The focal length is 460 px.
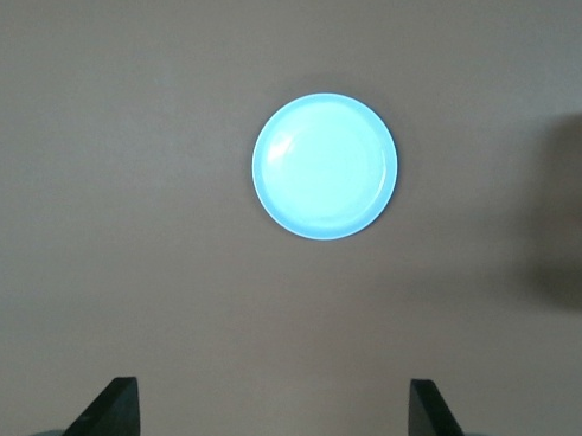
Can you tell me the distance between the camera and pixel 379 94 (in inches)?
23.14

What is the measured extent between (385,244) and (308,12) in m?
0.314

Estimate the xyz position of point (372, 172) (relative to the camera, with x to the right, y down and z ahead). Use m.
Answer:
(0.105, -0.058, 0.591)

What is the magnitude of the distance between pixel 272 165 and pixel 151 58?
0.214 metres

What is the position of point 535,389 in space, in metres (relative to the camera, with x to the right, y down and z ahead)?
(0.332, 0.233, 0.606)

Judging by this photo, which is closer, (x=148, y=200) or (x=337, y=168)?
(x=337, y=168)

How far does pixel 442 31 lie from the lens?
0.571 m

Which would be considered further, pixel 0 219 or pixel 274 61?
pixel 0 219

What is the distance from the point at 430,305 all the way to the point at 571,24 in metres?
0.390

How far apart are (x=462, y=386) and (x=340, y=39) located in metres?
0.490

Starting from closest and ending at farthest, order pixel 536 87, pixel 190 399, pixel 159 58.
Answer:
pixel 536 87 < pixel 159 58 < pixel 190 399

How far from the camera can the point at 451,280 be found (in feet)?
1.977

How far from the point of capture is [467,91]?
576 millimetres

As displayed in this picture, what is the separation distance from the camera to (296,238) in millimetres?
619

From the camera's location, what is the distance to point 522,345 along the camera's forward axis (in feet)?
1.974

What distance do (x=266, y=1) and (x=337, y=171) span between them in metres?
0.233

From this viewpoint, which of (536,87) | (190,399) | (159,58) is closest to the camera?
(536,87)

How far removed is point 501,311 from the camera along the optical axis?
0.600m

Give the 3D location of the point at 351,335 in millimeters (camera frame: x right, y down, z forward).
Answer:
(83, 162, 625)

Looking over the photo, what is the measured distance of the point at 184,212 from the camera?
0.631 m

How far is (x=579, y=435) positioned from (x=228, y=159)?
1.996 ft

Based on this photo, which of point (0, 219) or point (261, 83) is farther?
point (0, 219)

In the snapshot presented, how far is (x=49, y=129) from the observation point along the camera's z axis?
0.639 metres
